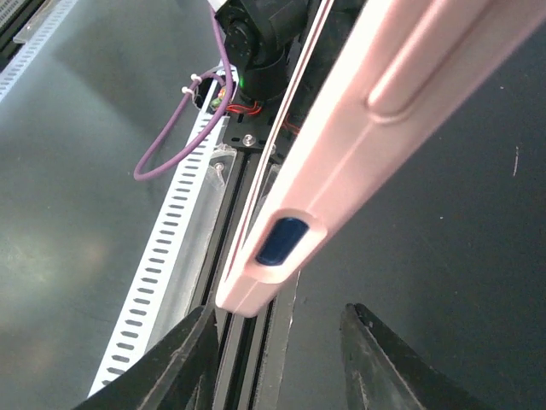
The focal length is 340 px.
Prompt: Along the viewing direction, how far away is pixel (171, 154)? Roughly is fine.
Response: 43 cm.

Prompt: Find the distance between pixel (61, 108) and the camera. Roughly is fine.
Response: 49 cm.

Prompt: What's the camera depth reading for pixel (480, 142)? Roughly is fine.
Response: 38 cm.

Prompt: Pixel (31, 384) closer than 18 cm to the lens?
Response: No.

